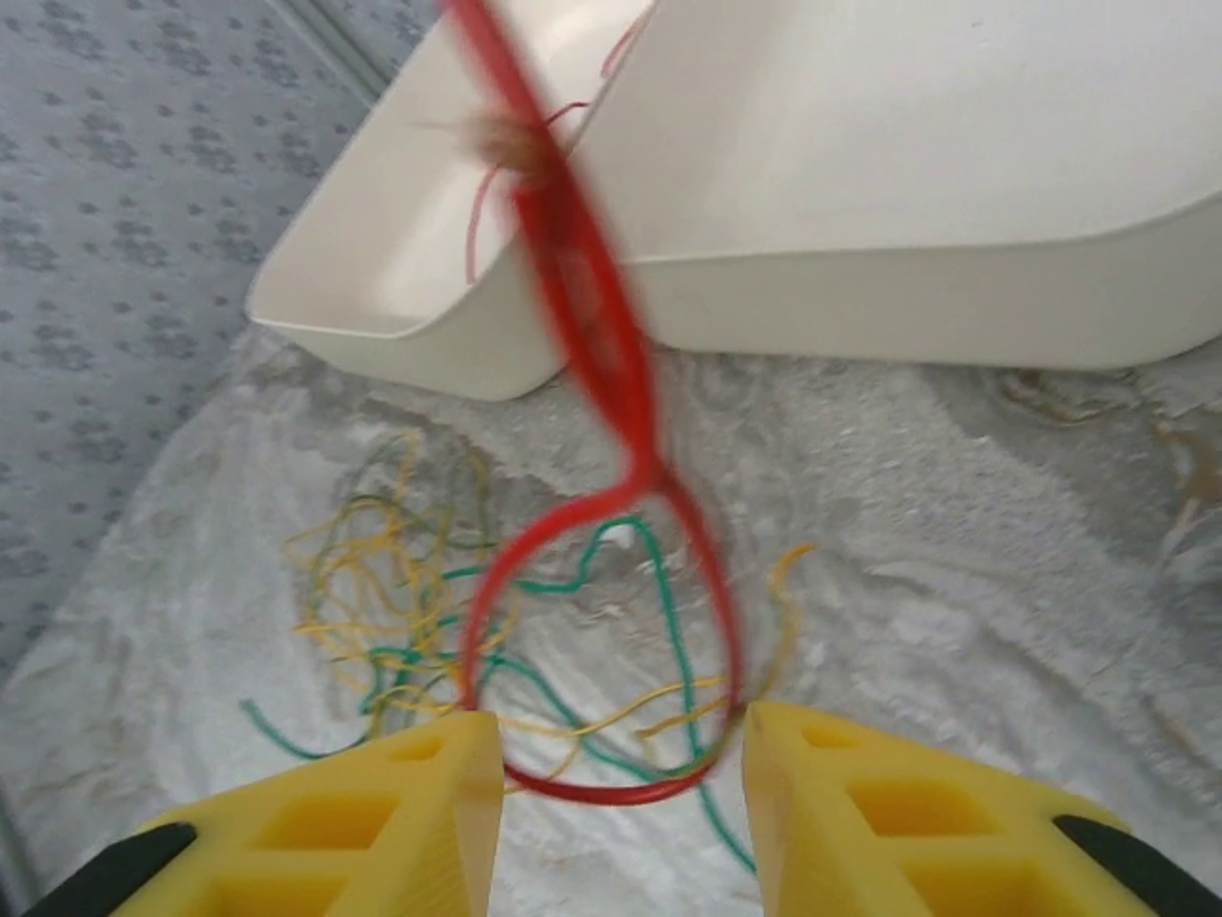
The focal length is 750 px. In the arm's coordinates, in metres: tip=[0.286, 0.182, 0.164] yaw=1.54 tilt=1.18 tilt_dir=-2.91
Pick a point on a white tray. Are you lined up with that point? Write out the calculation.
White tray: pixel (944, 180)
Spot straight below the gripper: (926, 891)
Error right in the picture ≈ 0.076 m
Error up in the picture ≈ 0.245 m
Picture right, in the arm's axes = (cos(yaw), sin(yaw)) = (cos(1.54), sin(1.54)) = (0.031, 1.000)
Picture up, in the arm's axes = (-sin(yaw), cos(yaw)) = (-1.000, 0.031)
Move = error right × picture right + error up × picture up = 0.076 × (0.031, 1.000) + 0.245 × (-1.000, 0.031) = (-0.243, 0.084) m
New position = tip + move = (0.286, 0.182) + (-0.243, 0.084) = (0.043, 0.266) m
Distance to move = √((-0.243)² + 0.084²) = 0.257 m
Lined up (within 0.02 m)? 0.257 ≥ 0.02, so no
